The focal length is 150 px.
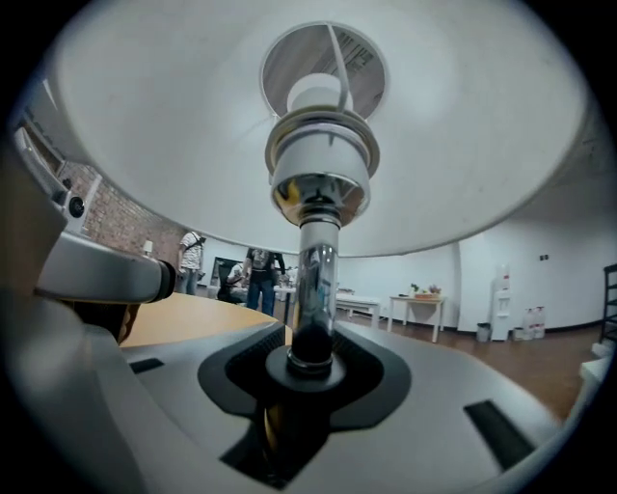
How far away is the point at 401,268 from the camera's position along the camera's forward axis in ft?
9.654

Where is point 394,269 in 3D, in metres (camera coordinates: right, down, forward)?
(1.999, 0.544, 3.064)

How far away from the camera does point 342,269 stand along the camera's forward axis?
4.327 metres

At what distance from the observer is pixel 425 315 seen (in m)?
2.316

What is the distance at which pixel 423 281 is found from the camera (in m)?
2.503

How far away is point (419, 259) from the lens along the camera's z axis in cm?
264.1

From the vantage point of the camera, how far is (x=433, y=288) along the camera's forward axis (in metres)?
2.185

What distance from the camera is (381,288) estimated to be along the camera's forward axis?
3247 millimetres

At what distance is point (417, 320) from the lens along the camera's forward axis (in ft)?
7.917

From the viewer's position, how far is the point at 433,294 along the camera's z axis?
1995mm

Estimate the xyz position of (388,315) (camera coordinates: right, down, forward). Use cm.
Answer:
(185.1, 163.0, 295.2)
